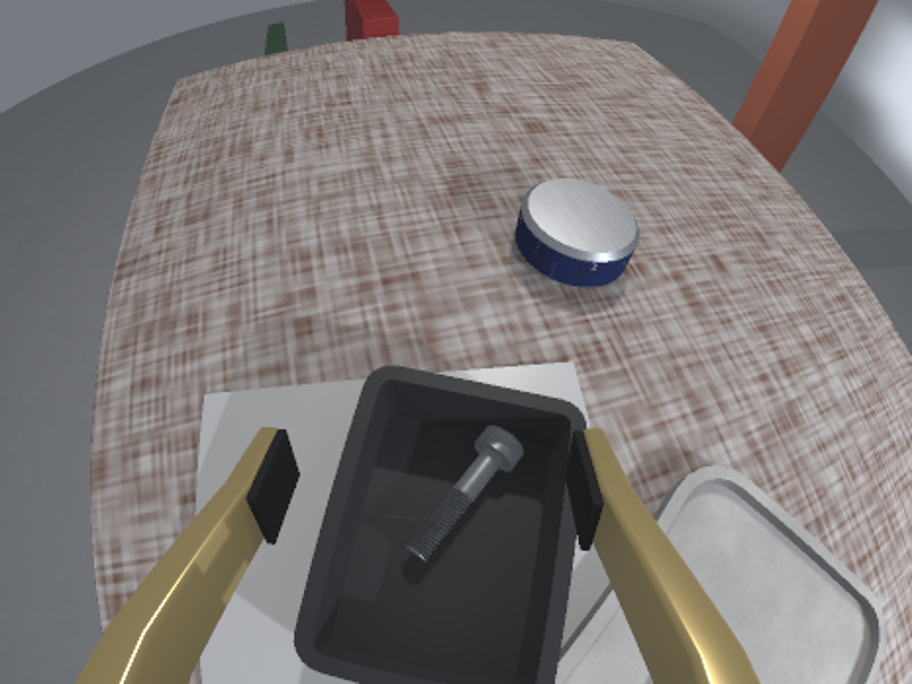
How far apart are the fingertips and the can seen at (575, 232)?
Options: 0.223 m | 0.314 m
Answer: 0.223 m
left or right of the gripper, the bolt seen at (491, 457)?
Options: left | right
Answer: right
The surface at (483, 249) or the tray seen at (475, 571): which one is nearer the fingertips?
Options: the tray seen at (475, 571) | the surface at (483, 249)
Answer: the tray seen at (475, 571)
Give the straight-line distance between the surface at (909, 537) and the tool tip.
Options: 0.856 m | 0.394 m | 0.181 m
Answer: 0.394 m
